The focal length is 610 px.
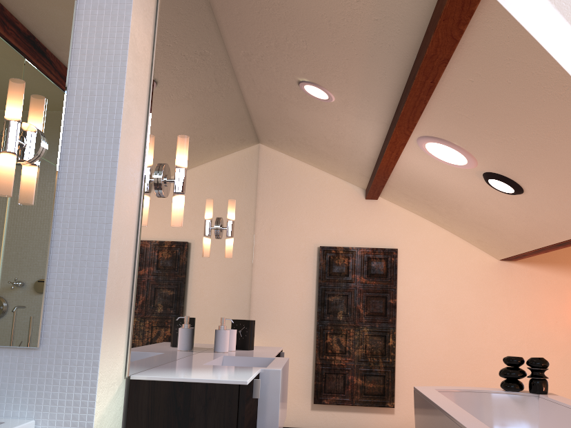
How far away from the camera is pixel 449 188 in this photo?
4000 millimetres

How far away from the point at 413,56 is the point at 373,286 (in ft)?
9.03

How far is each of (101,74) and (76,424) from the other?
3.26ft

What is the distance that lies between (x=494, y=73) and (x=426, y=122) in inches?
31.0

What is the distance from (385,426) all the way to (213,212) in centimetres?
269

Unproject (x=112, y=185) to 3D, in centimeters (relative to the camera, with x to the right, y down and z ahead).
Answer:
(-49, -8, 173)

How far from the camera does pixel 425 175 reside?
4.00 metres

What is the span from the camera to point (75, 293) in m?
1.68

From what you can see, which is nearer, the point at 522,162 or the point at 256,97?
the point at 522,162

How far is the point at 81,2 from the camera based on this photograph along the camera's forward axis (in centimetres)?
187

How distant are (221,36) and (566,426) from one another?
2712mm

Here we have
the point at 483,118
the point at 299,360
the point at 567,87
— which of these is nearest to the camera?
the point at 567,87

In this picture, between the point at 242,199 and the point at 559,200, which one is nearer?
the point at 559,200

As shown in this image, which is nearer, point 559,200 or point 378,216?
point 559,200

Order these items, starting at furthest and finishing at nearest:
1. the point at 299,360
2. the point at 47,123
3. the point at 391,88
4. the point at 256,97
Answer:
the point at 299,360 → the point at 256,97 → the point at 391,88 → the point at 47,123

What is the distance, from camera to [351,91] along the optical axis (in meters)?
3.23

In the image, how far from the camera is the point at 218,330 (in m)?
3.03

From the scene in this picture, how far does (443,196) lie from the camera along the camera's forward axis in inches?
167

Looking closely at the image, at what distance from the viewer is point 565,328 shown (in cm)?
492

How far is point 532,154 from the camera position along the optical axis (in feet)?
9.37

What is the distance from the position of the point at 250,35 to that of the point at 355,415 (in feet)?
10.5

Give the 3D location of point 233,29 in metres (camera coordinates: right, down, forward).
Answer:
(-0.27, -0.95, 3.17)

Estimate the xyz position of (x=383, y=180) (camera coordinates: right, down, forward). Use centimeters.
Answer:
(71, -24, 445)
